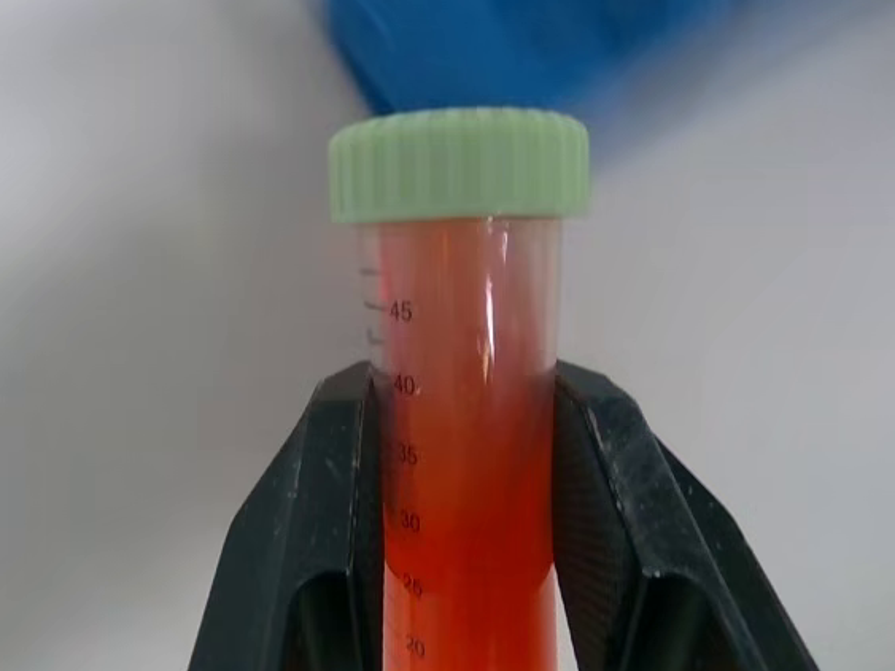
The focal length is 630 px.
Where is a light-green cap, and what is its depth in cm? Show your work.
Pixel: (461, 164)
Endpoints: (457, 109), (460, 219)
Size in pixels = sqrt((460 - 457)^2 + (219 - 109)^2) = 110 px
Actual size: about 1.3 cm
Distance from the camera = focal length * actual size / size in pixels = 630 * 1.3 / 110 = 7.4 cm
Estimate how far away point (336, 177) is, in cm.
8.1
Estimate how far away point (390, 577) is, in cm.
8.9
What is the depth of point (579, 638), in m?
0.075
